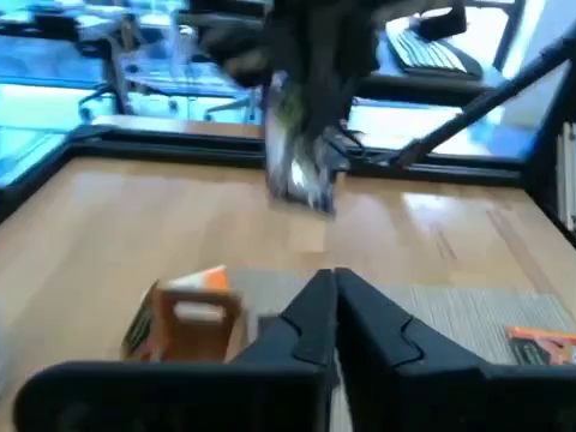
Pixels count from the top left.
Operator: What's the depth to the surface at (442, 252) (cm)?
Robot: The surface at (442, 252) sits about 46.9 centimetres away.
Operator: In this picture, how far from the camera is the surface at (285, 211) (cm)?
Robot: It's about 52.1 centimetres away.
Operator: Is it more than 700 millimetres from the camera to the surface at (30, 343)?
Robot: No
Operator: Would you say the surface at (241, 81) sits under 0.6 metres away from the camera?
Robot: Yes
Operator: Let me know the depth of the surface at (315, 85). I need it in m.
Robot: It's roughly 0.237 metres from the lens.
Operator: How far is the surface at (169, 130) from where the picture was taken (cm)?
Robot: Its depth is about 68.6 centimetres.
